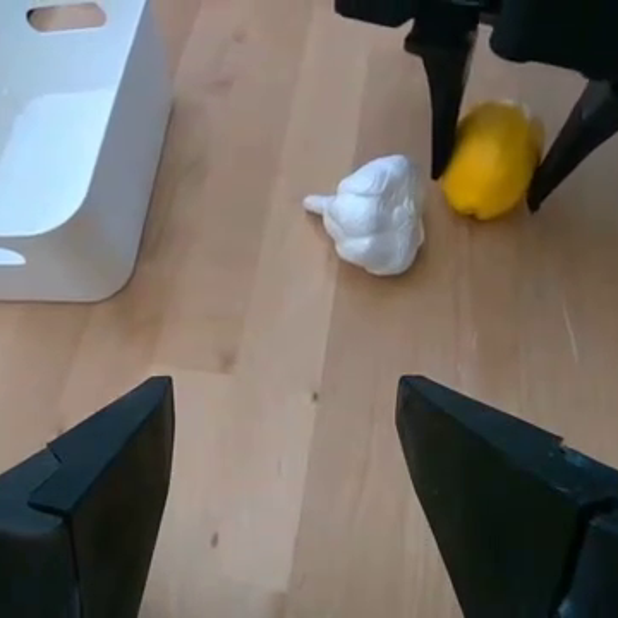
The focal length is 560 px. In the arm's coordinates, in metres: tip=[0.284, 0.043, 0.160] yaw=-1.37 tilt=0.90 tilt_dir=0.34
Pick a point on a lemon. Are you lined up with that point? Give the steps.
Lemon: at (500, 134)
Spot straight below the gripper: (322, 542)
Error right in the picture ≈ 0.107 m
Error up in the picture ≈ 0.183 m
Picture right, in the arm's axes = (cos(yaw), sin(yaw)) = (cos(-1.37), sin(-1.37)) = (0.199, -0.980)
Picture up, in the arm's axes = (-sin(yaw), cos(yaw)) = (0.980, 0.199)
Move = error right × picture right + error up × picture up = 0.107 × (0.199, -0.980) + 0.183 × (0.980, 0.199) = (0.201, -0.068) m
New position = tip + move = (0.284, 0.043) + (0.201, -0.068) = (0.485, -0.025) m
Length of the move = √(0.201² + (-0.068)²) = 0.212 m
Lined up (within 0.02 m)? 0.212 ≥ 0.02, so no
